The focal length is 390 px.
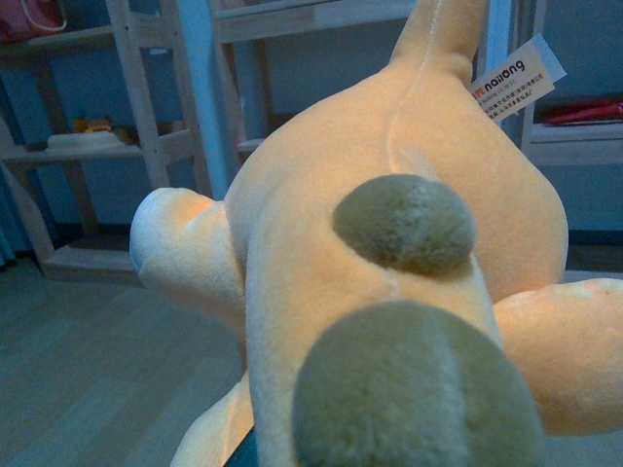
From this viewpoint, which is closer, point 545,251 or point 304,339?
point 304,339

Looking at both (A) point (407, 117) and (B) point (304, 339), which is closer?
(B) point (304, 339)

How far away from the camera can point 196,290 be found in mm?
123

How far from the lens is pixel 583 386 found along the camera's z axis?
0.09 metres

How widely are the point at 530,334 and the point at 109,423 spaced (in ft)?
3.19

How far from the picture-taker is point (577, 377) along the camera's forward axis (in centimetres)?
8.9

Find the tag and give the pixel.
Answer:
[516,75]

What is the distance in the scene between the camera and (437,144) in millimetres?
108

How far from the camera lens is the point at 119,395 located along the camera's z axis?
35.81 inches

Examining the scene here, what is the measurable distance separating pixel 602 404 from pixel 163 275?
12.6 cm

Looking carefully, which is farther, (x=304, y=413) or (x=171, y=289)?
(x=171, y=289)

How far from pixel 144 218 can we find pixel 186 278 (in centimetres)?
3.4

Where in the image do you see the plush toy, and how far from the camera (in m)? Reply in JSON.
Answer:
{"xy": [389, 243], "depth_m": 0.061}

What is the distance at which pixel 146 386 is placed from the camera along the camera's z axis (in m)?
0.92

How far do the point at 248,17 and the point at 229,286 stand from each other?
1149 mm

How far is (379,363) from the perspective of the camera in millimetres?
53

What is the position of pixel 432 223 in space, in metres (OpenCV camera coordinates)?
(0.019, -0.002, 0.060)

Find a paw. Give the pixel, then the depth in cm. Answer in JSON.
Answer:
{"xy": [403, 223], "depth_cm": 6.1}

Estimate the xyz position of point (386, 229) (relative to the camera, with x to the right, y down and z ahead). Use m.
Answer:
(0.012, -0.001, 0.062)

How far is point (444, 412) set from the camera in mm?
49
